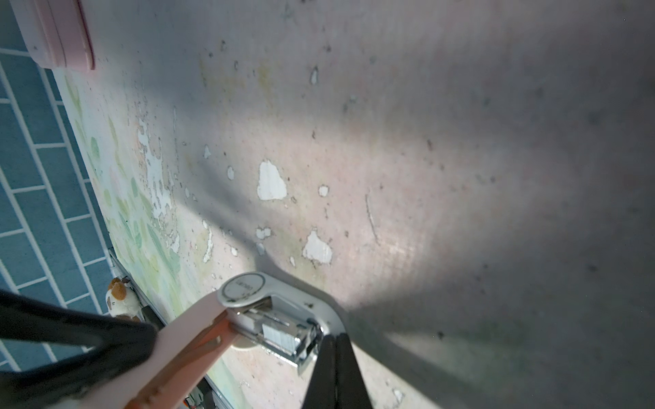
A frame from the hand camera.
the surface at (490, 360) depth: 2.6 in
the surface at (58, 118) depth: 15.4 in
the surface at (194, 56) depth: 4.4 in
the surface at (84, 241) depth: 17.9 in
